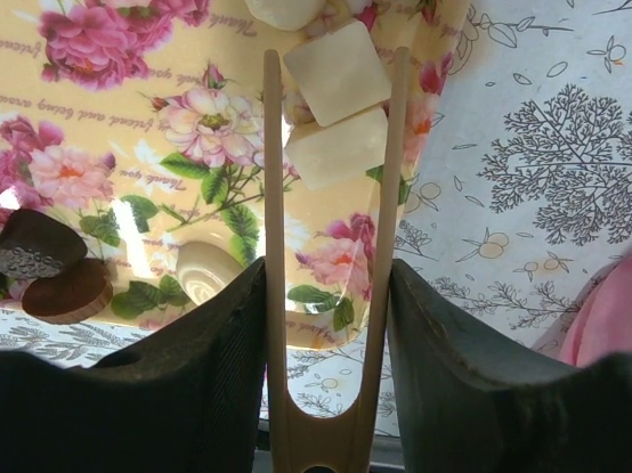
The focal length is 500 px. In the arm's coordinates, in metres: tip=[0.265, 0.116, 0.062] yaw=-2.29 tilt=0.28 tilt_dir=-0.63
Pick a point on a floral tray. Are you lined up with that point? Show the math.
Floral tray: pixel (187, 131)
Where the gripper would land: (335, 172)
Error right in the image ≈ -0.055 m
Error up in the image ≈ 0.019 m
Image right, in the arm's axes = (cos(yaw), sin(yaw)) = (cos(-2.29), sin(-2.29)) = (-0.659, -0.752)
Image up, in the arm's axes = (-sin(yaw), cos(yaw)) = (0.752, -0.659)
Move = error right · image right + error up · image up = -0.055 · (-0.659, -0.752) + 0.019 · (0.752, -0.659) = (0.051, 0.029) m
New position = tip + move = (0.265, 0.116) + (0.051, 0.029) = (0.316, 0.145) m
Distance to move = √(0.051² + 0.029²) = 0.059 m
Lined up (within 0.02 m)? 0.059 ≥ 0.02, so no
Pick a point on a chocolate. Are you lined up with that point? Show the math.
Chocolate: pixel (39, 251)
Where the gripper would land: (335, 172)
Error right in the image ≈ -0.122 m
Error up in the image ≈ -0.029 m
Image right, in the arm's axes = (cos(yaw), sin(yaw)) = (cos(-2.29), sin(-2.29)) = (-0.659, -0.752)
Image up, in the arm's axes = (-sin(yaw), cos(yaw)) = (0.752, -0.659)
Move = error right · image right + error up · image up = -0.122 · (-0.659, -0.752) + (-0.029) · (0.752, -0.659) = (0.059, 0.111) m
New position = tip + move = (0.265, 0.116) + (0.059, 0.111) = (0.324, 0.227) m
Distance to move = √(0.059² + 0.111²) = 0.126 m
Lined up (within 0.02 m)? 0.126 ≥ 0.02, so no
